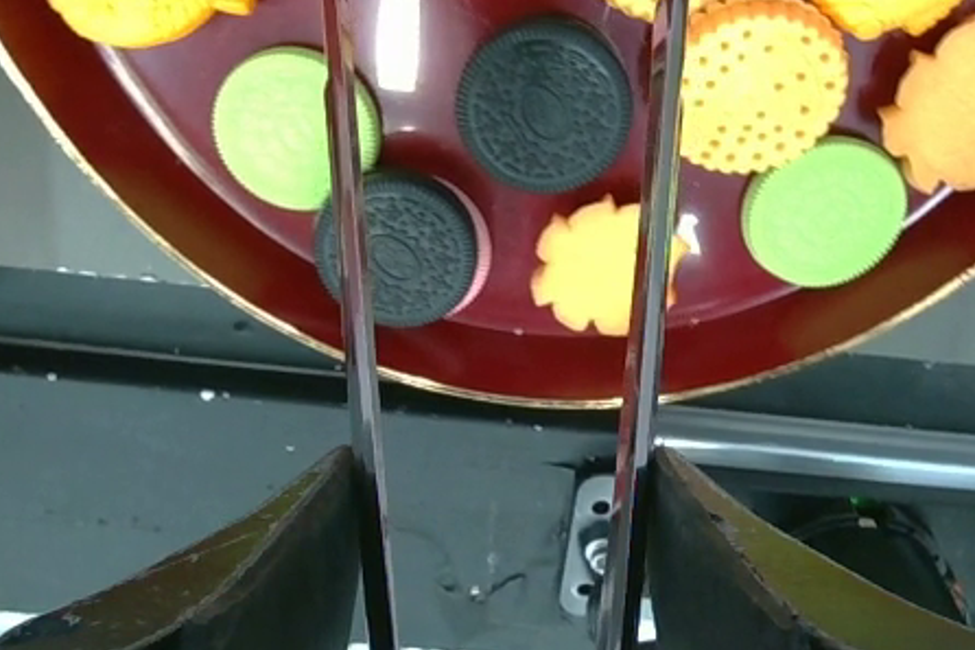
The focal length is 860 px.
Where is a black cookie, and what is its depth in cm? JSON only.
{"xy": [541, 93], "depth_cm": 21.9}
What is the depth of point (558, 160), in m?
0.227
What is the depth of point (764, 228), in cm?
24.3
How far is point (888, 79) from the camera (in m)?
0.224
